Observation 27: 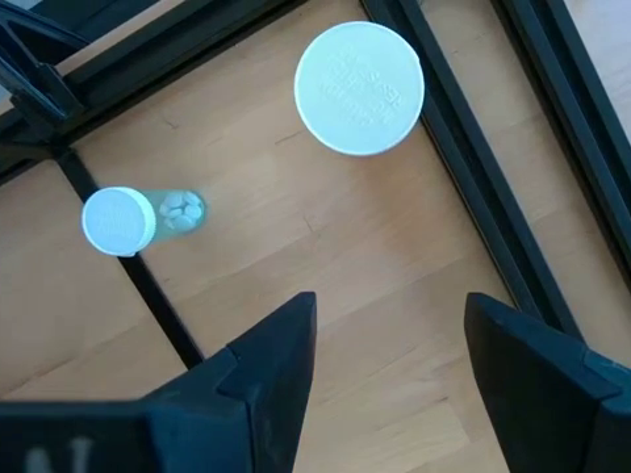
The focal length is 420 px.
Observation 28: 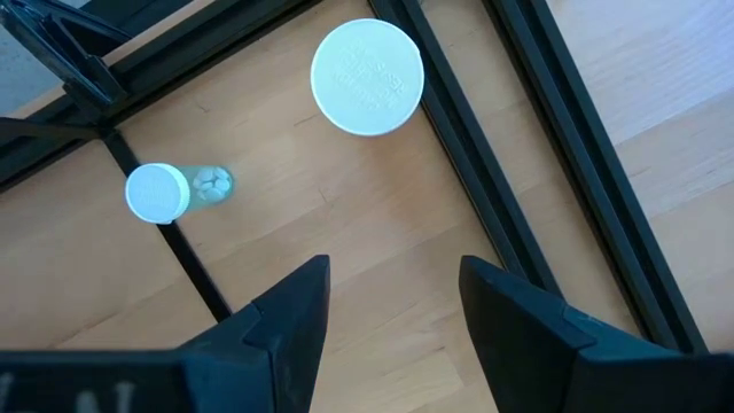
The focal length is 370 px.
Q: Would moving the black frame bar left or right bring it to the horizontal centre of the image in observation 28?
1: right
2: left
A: 2
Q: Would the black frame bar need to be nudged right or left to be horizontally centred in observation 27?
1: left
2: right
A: 1
